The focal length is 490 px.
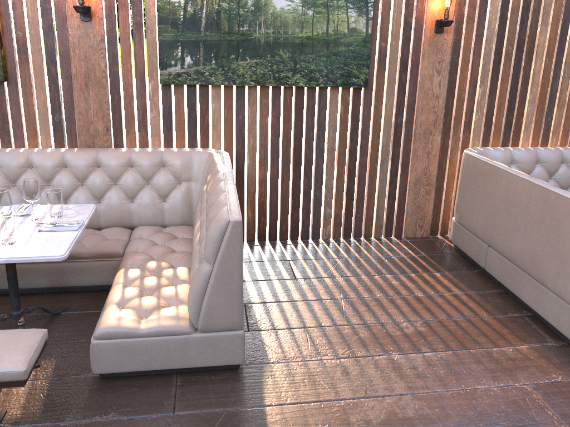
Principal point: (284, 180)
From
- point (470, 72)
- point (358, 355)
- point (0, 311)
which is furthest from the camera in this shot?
point (470, 72)

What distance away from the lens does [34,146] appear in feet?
12.5

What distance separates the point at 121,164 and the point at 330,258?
1798 mm

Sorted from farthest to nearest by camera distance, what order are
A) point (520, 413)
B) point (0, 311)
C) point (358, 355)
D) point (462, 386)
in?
point (0, 311) > point (358, 355) > point (462, 386) > point (520, 413)

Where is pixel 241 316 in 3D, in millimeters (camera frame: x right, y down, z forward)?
(-223, 696, 2511)

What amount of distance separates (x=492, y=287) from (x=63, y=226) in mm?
2932

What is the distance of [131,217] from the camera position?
3.74 metres

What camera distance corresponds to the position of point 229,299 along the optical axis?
2.47 m

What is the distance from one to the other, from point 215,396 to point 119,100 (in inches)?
93.2

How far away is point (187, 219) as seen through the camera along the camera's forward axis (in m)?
3.79

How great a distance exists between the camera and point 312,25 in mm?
3802

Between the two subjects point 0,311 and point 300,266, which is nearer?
point 0,311

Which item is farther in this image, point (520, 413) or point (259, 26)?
point (259, 26)

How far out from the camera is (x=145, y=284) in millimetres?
2844

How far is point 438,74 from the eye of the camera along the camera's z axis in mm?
4123

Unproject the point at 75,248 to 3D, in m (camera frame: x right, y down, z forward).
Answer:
(-1.41, 0.46, 3.31)

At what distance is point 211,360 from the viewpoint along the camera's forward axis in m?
2.54

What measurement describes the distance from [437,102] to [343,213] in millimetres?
1254

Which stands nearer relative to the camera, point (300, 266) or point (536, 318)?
point (536, 318)

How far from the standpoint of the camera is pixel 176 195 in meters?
3.77

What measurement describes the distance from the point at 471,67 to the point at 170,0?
8.21 ft

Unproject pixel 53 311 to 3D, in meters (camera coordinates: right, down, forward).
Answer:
(-1.47, 0.83, 3.12)

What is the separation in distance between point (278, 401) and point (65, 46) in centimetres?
289
